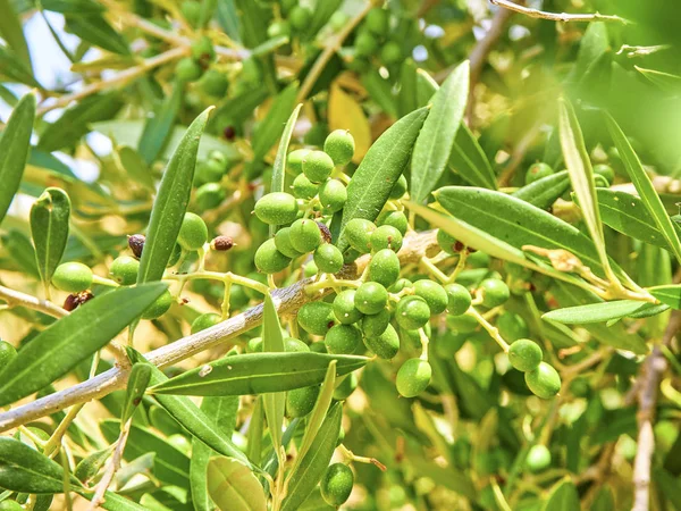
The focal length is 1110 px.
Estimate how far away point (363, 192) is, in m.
0.31
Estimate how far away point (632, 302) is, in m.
0.30
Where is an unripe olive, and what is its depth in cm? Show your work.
Position in the image: (336, 484)
Opposite edges: (331, 504), (342, 463)
Apparent span = sqrt((342 - 331)^2 + (504 - 463)^2) = 42 px
True span: about 1.2 cm
Depth = focal length * true span / apparent span = 1110 * 1.2 / 42 = 31.7 cm
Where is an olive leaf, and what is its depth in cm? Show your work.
Position in the image: (258, 373)
Opposite edges: (151, 388), (367, 359)
Apparent span = sqrt((367 - 151)^2 + (388 - 359)^2) = 218 px
True span: about 5.5 cm
Depth = focal length * true span / apparent span = 1110 * 5.5 / 218 = 28.0 cm
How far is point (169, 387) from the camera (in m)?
0.29
